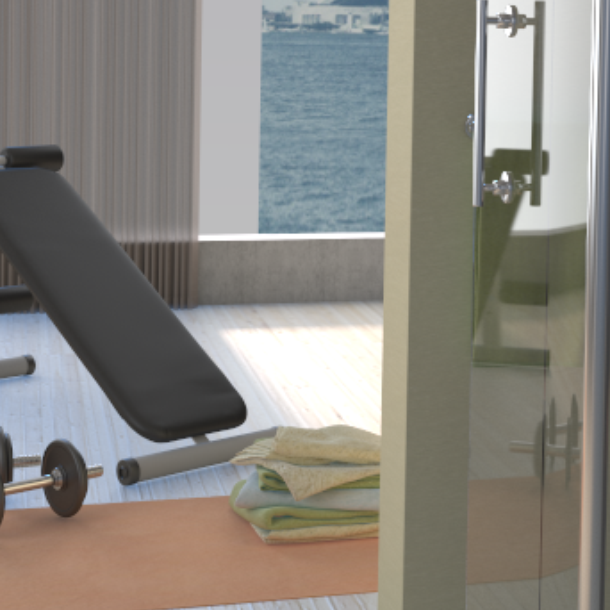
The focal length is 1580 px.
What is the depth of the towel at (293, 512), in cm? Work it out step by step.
Edge pixels: (230, 497), (378, 519)
Physical span ≈ 34.3 cm
Span in the image = sqrt((378 - 230)^2 + (519 - 497)^2) = 150 px
Distance = focal length * physical span / span in the image = 1580 * 34.3 / 150 = 361.3 cm
